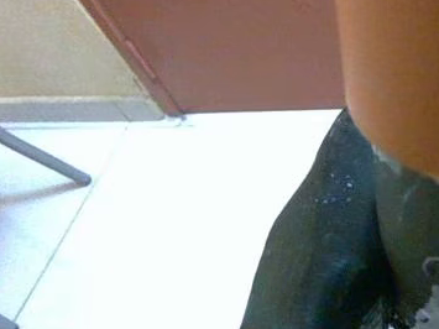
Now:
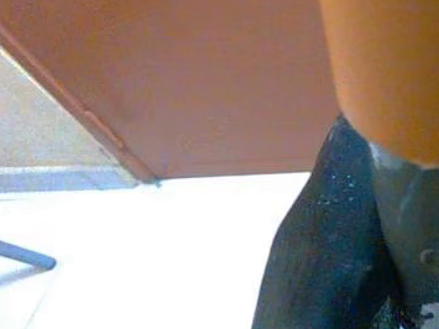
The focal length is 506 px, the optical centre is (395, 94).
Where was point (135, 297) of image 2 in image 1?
[164, 214]
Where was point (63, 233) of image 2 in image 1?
[95, 163]
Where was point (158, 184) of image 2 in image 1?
[184, 118]
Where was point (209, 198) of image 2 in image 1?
[229, 132]
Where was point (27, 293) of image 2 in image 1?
[66, 213]
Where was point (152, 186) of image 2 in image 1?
[178, 119]
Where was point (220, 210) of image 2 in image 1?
[239, 142]
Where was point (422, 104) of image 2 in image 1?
moved
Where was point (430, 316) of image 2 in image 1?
on the gripper
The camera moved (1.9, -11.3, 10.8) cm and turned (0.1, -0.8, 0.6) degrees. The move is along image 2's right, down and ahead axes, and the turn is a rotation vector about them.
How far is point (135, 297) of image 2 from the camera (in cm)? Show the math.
In image 1: (164, 214)
Lens distortion: small
Corrected for the turn = (164, 214) rotated by (-0.1, 0.8, -0.6) degrees = (174, 217)
Parallax in y = 217 − 297 = -80 px
Pixels from centre = 217 − 94 = 123 px
Depth = (focal length × move down − pixels from centre × move ahead) / parallax = (506 × (-11.3) − 123 × 10.8) / (-80) = (-5717.8 − 1328.4) / (-80) = -7046.2 / (-80) = 88.1 cm
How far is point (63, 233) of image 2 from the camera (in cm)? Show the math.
In image 1: (95, 163)
Lens distortion: small
Corrected for the turn = (95, 163) rotated by (-0.1, 0.8, -0.6) degrees = (105, 166)
Parallax in y = 166 − 233 = -67 px
Pixels from centre = 166 − 94 = 72 px
Depth = (focal length × move down − pixels from centre × move ahead) / parallax = (506 × (-11.3) − 72 × 10.8) / (-67) = (-5717.8 − 777.6) / (-67) = -6495.4 / (-67) = 96.9 cm
